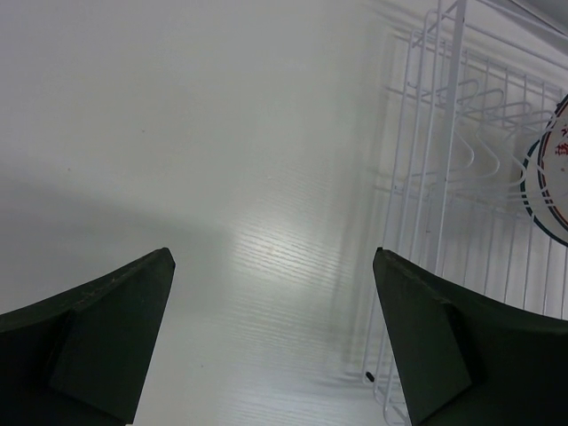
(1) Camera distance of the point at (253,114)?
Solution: 0.327m.
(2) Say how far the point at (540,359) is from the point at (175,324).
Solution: 0.293m.
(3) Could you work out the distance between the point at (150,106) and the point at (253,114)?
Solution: 0.091m.
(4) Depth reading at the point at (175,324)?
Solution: 0.301m.
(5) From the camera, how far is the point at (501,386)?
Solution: 0.063m.
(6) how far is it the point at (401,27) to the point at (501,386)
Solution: 0.414m.
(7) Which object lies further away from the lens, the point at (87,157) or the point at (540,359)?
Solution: The point at (87,157).
